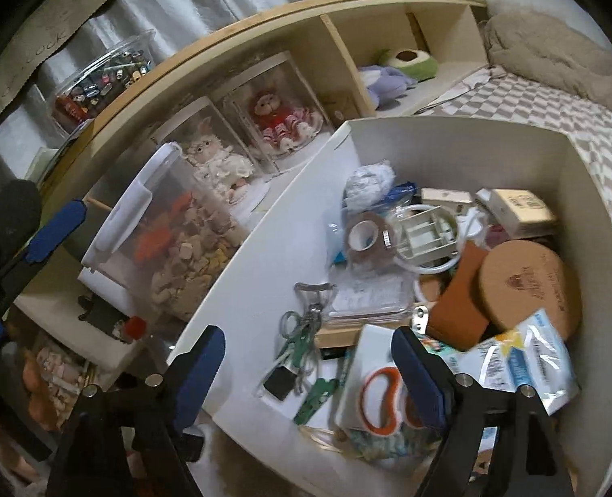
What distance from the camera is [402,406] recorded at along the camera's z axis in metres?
0.137

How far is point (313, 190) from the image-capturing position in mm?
239

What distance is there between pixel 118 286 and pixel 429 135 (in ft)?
1.577

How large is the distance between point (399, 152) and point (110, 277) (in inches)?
13.23

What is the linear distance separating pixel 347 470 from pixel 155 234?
0.230 meters

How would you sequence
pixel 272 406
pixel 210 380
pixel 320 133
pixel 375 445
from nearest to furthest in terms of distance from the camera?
pixel 210 380 < pixel 375 445 < pixel 272 406 < pixel 320 133

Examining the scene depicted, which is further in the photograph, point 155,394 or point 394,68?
point 394,68

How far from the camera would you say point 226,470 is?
6.90 inches

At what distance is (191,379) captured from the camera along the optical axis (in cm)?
7.3

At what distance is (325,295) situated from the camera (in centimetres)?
22.1

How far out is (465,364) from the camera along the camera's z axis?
10.8 cm

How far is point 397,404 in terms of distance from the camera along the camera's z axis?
5.45 inches

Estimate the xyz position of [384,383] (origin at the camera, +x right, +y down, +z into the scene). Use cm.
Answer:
(5.6, 9.5, 15.2)

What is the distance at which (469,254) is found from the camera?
18.5cm

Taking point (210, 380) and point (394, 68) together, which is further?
point (394, 68)

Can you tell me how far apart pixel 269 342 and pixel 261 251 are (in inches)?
3.25

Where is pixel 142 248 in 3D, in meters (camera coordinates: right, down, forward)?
(-0.144, -0.002, 0.186)

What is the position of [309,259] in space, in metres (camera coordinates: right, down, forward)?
(0.003, 0.011, 0.247)

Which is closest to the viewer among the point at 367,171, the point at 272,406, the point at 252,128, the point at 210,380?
the point at 210,380

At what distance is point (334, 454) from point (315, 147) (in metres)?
0.478

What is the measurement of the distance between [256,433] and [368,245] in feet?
0.547

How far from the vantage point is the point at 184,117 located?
0.312 meters

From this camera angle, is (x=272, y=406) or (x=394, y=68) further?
(x=394, y=68)
